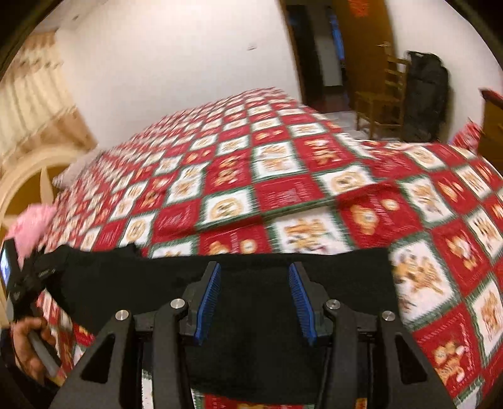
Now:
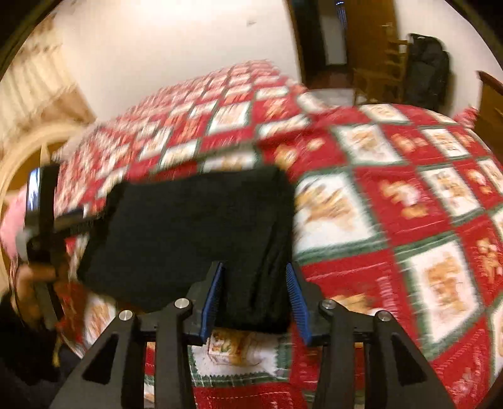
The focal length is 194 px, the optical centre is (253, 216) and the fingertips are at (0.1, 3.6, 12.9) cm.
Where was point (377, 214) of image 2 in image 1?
[451, 273]
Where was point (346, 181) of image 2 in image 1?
[427, 247]
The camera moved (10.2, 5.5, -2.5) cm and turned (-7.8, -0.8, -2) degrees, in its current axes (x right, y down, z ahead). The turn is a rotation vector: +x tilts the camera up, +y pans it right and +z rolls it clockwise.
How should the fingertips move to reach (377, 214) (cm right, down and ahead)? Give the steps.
In image 1: (451, 273)
Lens distortion: too large to triangulate
Depth by eye ≈ 14.3 cm
Right of the camera ≈ 10.7 cm
Down from the camera ≈ -0.2 cm
From the fingertips = (right, down, depth) - fingertips = (10.7, -0.2, 14.3) - (0.1, 3.6, 12.9) = (10.6, -3.8, 1.4) cm
Is that point where the fingertips would close? no
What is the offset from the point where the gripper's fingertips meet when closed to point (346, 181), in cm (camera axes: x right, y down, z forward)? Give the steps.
In image 1: (427, 247)
Lens distortion: too large to triangulate
Depth by eye ≈ 17.2 cm
Right of the camera ≈ 9.2 cm
Down from the camera ≈ -3.5 cm
From the fingertips = (right, down, depth) - fingertips = (9.2, -3.5, 17.2) - (0.1, 3.6, 12.9) = (9.1, -7.1, 4.3) cm
Is that point where the fingertips would close? no
